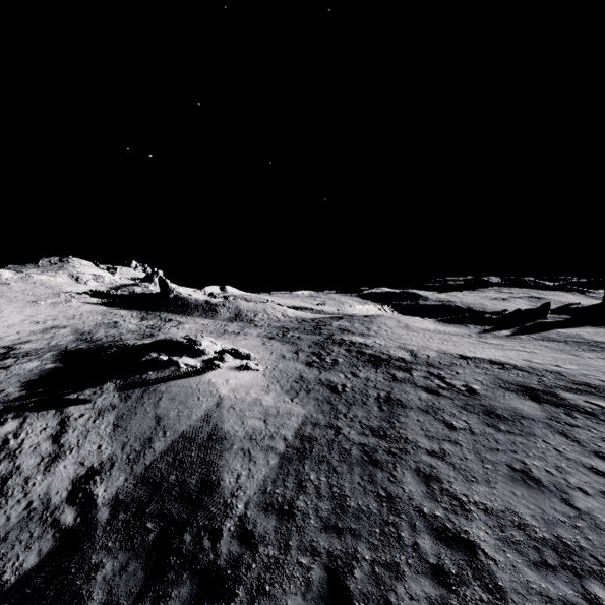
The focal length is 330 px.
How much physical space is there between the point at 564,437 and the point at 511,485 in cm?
371

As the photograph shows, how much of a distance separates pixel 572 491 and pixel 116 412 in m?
15.1

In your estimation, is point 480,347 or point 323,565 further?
point 480,347

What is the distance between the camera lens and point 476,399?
45.0 ft

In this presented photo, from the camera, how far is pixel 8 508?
8.47m

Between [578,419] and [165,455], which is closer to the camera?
[165,455]

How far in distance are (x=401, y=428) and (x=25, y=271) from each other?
67.6 m

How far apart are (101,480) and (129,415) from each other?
11.2 ft

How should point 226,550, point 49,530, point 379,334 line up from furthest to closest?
point 379,334 → point 49,530 → point 226,550

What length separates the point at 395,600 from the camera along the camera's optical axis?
224 inches

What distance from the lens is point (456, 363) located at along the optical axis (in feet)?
62.8

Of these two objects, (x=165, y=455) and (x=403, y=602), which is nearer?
(x=403, y=602)

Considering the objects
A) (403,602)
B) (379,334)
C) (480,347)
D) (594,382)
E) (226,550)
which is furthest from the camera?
(379,334)

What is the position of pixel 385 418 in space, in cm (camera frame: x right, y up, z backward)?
(322, -449, -1238)

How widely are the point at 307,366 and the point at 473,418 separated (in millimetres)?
9211

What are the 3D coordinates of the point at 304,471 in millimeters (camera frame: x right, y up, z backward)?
(68, -5067, -9595)

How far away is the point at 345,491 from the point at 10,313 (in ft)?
139

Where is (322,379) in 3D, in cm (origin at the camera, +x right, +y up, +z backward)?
(106, -404, -1668)

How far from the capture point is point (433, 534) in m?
6.95

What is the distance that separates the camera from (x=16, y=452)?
33.6 ft

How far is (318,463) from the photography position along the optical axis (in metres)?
9.89

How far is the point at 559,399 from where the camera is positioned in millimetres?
13417

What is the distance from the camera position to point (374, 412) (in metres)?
12.9
